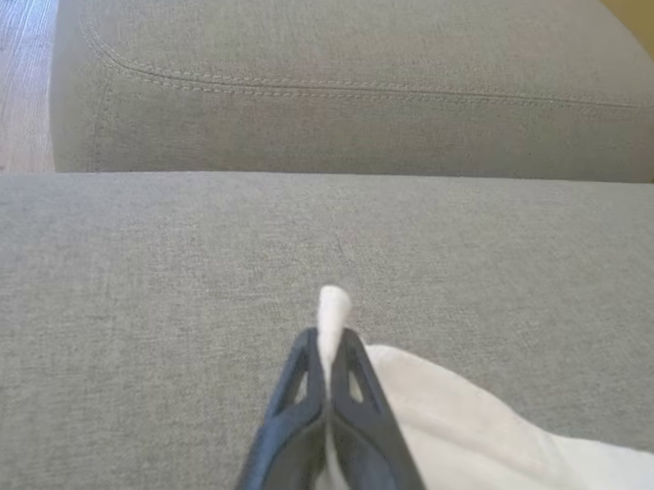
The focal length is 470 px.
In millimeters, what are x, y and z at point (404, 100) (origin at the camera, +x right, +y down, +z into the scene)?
(52, -97, 328)

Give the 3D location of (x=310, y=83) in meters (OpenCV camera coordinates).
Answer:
(-0.011, -0.103, 0.313)

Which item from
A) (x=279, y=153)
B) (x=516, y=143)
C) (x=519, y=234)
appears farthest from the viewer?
(x=516, y=143)

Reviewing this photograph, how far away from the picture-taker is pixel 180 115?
0.303 m

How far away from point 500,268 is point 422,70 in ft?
0.642

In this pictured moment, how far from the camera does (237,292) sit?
0.520 ft

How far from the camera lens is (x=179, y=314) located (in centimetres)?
14.8

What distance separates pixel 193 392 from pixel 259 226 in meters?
0.074

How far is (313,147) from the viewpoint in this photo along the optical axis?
32.5 centimetres

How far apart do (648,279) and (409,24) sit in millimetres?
251

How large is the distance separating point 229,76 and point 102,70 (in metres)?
0.079

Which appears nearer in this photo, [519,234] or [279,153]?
[519,234]

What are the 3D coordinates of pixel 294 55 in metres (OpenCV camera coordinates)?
(-0.021, -0.122, 0.316)

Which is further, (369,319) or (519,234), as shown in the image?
(519,234)

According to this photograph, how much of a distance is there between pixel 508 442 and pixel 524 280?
0.249 feet

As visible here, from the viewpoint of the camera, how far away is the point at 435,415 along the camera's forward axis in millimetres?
130

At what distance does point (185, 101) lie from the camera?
0.990 feet

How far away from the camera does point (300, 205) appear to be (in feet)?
0.647

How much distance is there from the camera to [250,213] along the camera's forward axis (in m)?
0.189

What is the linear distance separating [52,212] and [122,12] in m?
0.208

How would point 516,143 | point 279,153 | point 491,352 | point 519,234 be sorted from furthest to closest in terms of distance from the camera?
point 516,143, point 279,153, point 519,234, point 491,352

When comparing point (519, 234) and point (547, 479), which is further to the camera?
point (519, 234)

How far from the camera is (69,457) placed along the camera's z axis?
11.2 centimetres
